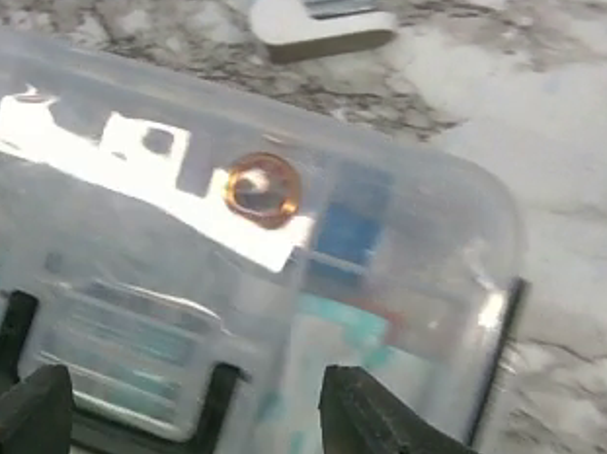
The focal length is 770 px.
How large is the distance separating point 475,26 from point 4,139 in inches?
8.96

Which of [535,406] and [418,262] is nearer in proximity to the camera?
[418,262]

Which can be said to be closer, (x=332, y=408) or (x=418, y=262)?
(x=332, y=408)

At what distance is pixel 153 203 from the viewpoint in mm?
240

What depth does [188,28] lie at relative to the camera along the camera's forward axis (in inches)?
14.90

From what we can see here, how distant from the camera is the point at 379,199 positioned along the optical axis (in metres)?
0.237

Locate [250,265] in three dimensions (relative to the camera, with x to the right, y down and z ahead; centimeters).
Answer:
(-1.7, 1.2, 23.8)

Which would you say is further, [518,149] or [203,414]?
[518,149]

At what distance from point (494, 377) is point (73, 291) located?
13.1cm

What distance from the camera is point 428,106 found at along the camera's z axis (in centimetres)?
37.0

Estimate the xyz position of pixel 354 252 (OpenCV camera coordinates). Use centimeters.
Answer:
(1.5, 0.8, 23.8)

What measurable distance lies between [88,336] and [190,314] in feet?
0.108

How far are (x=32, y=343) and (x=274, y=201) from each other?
8.9cm

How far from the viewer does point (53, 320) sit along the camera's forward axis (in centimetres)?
23.6

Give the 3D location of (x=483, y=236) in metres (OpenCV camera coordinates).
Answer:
(0.052, 0.003, 0.232)

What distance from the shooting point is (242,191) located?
0.241 m

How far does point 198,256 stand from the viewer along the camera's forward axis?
0.783 feet

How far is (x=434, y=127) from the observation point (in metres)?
0.368

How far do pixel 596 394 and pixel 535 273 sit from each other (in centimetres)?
6.1

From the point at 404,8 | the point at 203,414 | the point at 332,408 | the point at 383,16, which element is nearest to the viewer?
the point at 332,408

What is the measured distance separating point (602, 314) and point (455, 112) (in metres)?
0.114

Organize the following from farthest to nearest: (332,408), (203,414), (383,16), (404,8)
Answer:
(404,8) > (383,16) > (203,414) > (332,408)

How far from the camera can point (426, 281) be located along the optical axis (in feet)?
0.771
